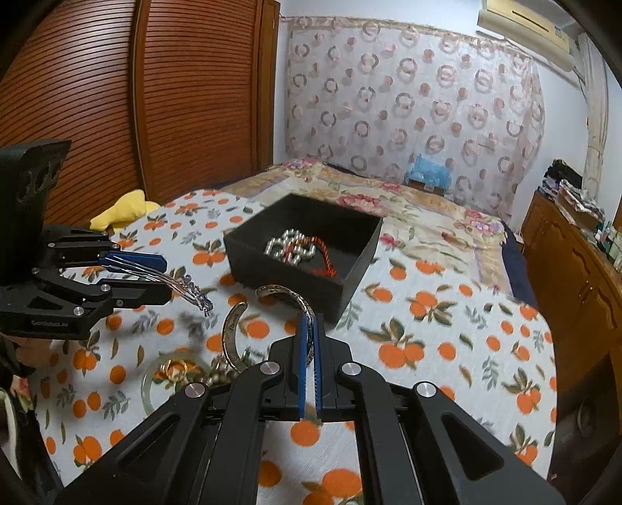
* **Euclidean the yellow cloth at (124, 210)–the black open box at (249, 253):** 59.2 centimetres.
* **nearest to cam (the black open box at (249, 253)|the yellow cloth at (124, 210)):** The black open box.
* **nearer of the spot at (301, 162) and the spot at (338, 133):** The spot at (301, 162).
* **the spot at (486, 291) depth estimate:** 25.2 centimetres.
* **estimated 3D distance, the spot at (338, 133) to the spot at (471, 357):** 212.5 centimetres.
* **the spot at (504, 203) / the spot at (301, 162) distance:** 166.5 centimetres.
